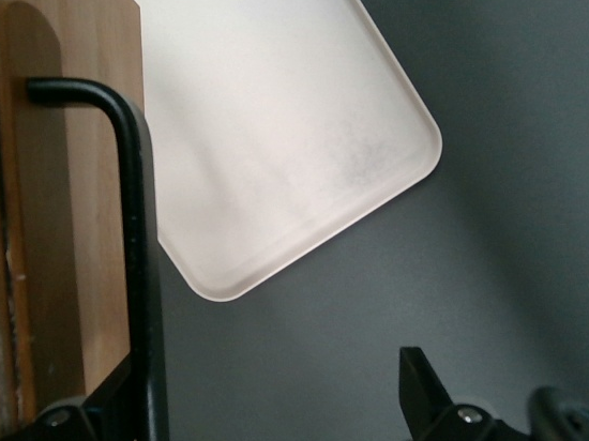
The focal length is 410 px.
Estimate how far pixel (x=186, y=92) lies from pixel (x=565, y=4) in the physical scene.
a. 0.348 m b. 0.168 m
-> a
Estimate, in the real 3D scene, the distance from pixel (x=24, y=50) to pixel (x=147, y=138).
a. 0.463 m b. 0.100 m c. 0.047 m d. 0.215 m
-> c
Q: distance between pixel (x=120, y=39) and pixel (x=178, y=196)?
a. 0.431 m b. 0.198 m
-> b
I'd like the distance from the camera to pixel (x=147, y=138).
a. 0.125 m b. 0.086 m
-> a
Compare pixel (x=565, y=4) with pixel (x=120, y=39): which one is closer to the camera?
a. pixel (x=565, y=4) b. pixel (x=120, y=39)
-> b
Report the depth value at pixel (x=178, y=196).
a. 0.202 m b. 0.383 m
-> b
